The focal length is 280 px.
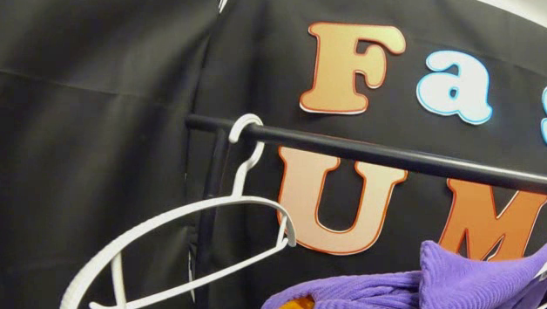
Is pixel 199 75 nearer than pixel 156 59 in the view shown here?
No

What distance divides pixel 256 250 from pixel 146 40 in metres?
0.688

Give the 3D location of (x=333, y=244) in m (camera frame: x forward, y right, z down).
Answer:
(0.639, 0.139, 0.252)

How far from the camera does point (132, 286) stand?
55.7 centimetres

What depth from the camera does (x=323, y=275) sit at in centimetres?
64.9

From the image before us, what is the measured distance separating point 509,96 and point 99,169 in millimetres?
1060

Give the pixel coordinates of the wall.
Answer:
(64,127)

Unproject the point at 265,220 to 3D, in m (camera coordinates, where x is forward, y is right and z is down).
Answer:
(0.729, -0.027, 0.198)

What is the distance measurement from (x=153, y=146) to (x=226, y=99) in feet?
0.825

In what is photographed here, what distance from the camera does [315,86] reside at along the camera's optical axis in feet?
2.312

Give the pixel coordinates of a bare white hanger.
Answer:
[173,257]

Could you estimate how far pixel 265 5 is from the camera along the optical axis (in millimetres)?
788

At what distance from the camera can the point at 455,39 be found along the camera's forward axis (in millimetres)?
629

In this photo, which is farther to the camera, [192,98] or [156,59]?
[192,98]

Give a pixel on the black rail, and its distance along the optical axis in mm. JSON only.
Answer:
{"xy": [455, 169], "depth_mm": 178}

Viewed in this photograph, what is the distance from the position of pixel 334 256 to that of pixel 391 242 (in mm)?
150

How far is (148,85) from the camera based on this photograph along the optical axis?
2.039 ft

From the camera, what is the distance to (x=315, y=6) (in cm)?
74.4

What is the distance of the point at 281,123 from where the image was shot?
0.722 metres

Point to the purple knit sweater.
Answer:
[404, 305]
